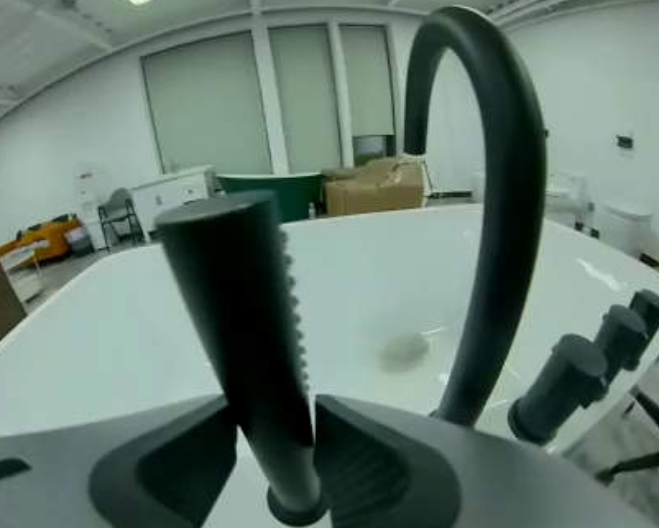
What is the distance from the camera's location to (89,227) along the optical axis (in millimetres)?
2347

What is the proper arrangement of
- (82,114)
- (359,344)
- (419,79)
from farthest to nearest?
(82,114) → (359,344) → (419,79)

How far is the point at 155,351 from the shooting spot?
2.087ft

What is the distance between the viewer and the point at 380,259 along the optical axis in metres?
0.791

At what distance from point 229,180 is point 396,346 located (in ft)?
7.809

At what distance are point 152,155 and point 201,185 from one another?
971 millimetres

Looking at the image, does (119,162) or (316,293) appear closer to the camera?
(316,293)

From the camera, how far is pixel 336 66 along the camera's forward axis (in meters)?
2.788

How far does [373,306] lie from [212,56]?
350.9 cm

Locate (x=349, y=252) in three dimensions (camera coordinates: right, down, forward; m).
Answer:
(0.061, -0.035, 0.771)

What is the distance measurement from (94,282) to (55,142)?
3.920 metres

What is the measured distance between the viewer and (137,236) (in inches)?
103.94

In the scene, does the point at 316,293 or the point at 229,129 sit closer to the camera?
the point at 316,293

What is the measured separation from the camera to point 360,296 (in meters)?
0.799

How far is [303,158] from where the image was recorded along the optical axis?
3.252 meters

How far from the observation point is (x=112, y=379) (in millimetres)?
453

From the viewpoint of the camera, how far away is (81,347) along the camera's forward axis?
1.293 feet

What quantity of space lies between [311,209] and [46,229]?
3.715 m

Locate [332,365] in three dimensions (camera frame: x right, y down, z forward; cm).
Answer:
(1.8, 33.1, 78.2)

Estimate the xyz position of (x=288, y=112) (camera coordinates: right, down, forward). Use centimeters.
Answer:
(-46.6, -199.1, 295.1)

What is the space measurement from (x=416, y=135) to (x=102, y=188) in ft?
13.178

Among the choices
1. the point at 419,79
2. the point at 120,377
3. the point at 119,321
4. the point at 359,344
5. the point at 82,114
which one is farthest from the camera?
the point at 82,114

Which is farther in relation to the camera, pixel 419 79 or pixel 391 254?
pixel 391 254
